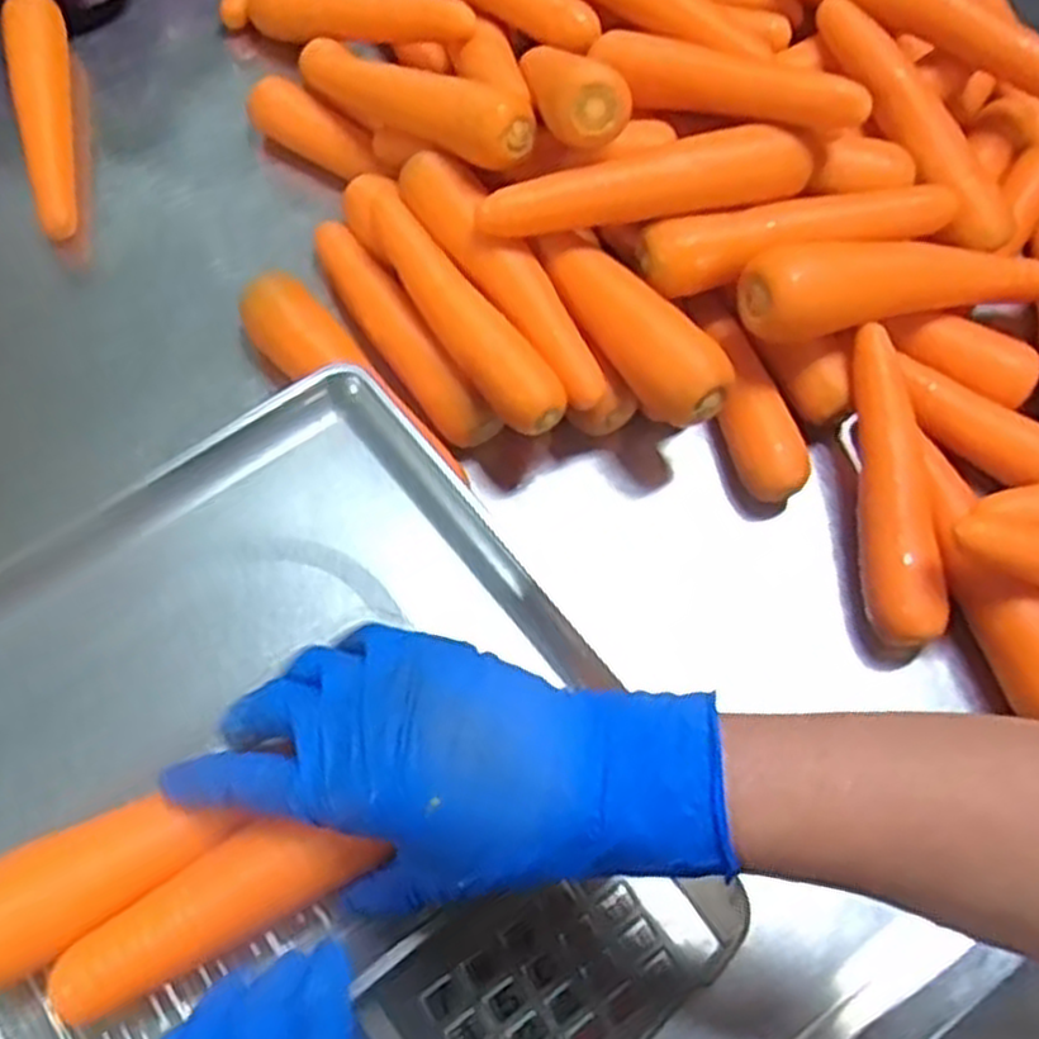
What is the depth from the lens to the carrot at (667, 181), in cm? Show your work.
Edge pixels: (478, 208), (814, 154)
Physical size across the view ≈ 20.4 cm
Size in the image = √((814 - 478)² + (208 - 154)²) = 340 px
Focal length ≈ 970 px
Distance from the camera = focal length · physical size / size in the image = 970 · 20.4 / 340 = 58.2 cm
